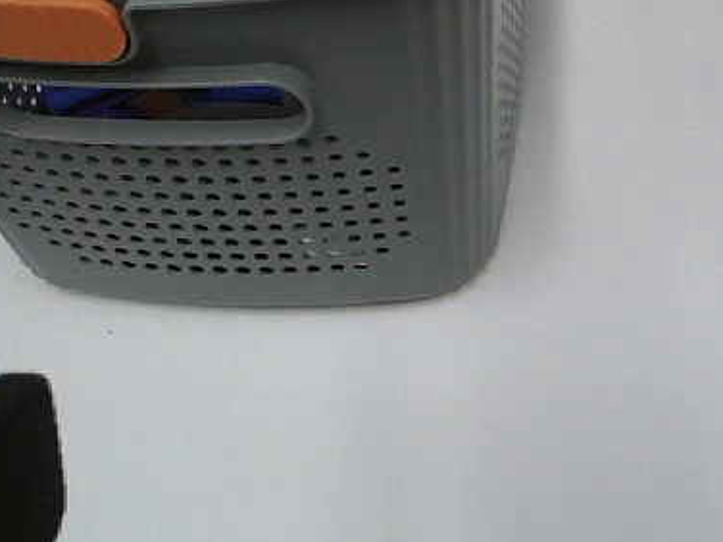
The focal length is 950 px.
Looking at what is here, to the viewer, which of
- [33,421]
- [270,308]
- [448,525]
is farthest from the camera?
[270,308]

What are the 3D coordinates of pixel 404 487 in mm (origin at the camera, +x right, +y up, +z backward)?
(18, -85, -384)

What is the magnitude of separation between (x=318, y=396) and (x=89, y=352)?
4.34 inches

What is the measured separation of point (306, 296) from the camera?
1.408 feet

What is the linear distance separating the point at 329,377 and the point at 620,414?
0.124 meters

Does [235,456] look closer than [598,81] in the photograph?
Yes

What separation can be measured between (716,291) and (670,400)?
0.199 feet

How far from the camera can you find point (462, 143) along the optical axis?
1.161 feet

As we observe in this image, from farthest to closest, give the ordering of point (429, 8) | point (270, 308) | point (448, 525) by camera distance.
point (270, 308) → point (448, 525) → point (429, 8)

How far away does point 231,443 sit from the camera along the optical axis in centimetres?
40.8

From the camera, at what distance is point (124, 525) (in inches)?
15.50

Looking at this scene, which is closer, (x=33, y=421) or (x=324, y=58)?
(x=33, y=421)

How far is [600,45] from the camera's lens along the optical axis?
0.521 metres

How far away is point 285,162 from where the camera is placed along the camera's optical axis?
35.1 cm

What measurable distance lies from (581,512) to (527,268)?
4.60 inches

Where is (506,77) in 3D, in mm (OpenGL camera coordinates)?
(63, 83, -402)

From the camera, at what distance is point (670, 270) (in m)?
0.425

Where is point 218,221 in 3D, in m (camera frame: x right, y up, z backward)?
(-0.057, 0.020, -0.388)

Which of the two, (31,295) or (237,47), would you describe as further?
(31,295)

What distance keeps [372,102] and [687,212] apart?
0.642ft

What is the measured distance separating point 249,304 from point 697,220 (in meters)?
0.213

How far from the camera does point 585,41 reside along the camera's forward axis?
52.5 cm

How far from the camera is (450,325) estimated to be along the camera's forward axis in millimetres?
426
